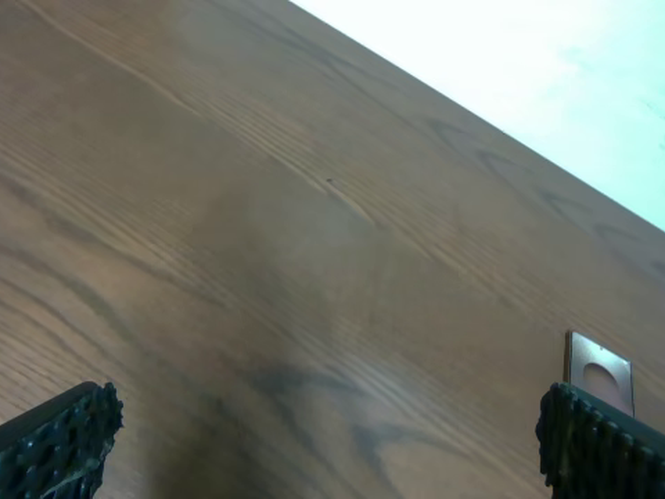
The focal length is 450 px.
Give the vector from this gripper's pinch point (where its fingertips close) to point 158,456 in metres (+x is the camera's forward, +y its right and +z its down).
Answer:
(0.198, -0.113, 0.103)

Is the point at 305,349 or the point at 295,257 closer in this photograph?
the point at 305,349

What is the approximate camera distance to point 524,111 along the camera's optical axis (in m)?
0.678

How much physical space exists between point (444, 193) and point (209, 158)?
0.286 meters

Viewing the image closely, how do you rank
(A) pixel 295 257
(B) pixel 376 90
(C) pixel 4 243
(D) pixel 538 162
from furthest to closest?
1. (D) pixel 538 162
2. (B) pixel 376 90
3. (A) pixel 295 257
4. (C) pixel 4 243

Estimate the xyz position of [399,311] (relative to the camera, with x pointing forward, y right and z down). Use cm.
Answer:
(43.2, 6.4, 5.9)

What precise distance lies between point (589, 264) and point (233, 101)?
0.495m

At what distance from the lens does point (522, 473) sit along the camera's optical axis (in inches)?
14.98

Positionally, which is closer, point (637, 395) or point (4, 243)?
point (4, 243)

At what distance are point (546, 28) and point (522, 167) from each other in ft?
0.613

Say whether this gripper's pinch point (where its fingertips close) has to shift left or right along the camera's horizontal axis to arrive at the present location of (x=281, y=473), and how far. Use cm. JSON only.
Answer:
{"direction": "left", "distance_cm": 3.4}

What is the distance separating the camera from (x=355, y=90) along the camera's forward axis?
2.053 ft

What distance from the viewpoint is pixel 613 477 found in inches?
3.00

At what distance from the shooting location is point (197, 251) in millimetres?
390

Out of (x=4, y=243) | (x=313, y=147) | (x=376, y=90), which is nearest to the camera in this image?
(x=4, y=243)

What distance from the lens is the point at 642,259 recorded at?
644 mm

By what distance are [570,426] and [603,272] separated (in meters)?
0.592

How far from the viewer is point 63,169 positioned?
0.389 meters

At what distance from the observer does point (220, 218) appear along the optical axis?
1.376 ft

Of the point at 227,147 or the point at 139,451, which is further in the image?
the point at 227,147

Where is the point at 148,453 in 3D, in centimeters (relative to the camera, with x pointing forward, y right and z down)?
(29.2, -12.0, 13.4)

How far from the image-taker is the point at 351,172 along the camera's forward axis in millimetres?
522

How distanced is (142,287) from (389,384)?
0.219 metres

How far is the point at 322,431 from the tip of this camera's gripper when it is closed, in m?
0.267

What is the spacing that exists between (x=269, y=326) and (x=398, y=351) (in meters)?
0.119

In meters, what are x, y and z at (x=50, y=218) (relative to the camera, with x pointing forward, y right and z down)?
(0.359, -0.228, -0.025)

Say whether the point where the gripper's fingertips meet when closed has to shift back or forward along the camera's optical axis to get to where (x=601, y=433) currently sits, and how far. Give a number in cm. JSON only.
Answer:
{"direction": "back", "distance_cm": 1.8}
